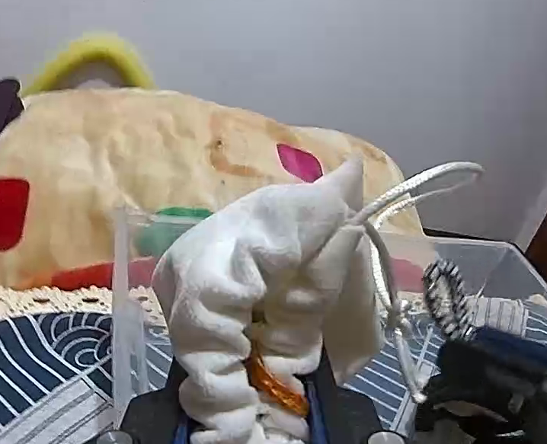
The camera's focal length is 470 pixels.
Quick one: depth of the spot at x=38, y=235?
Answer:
0.478 m
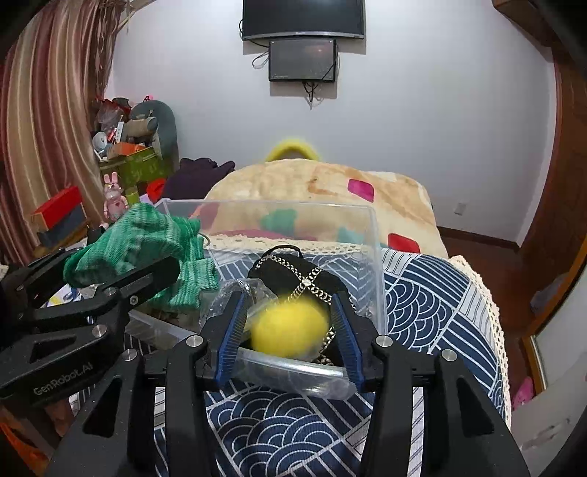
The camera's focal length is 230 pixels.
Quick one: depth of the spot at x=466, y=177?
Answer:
1.202 m
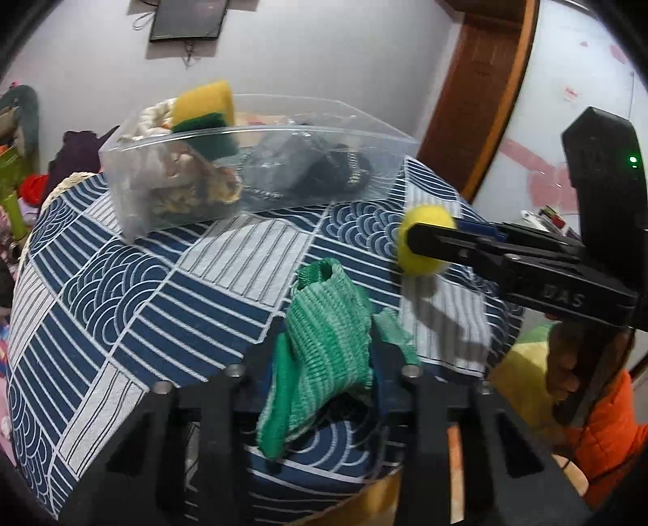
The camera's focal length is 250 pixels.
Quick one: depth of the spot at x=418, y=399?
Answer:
0.064 m
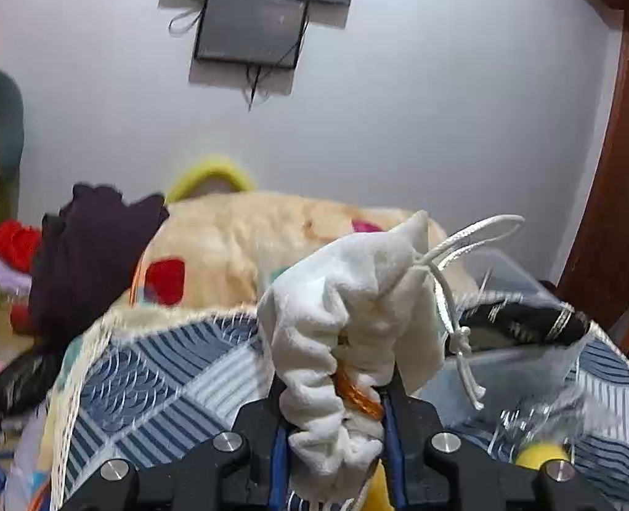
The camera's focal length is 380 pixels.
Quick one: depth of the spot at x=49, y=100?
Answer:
1.186 m
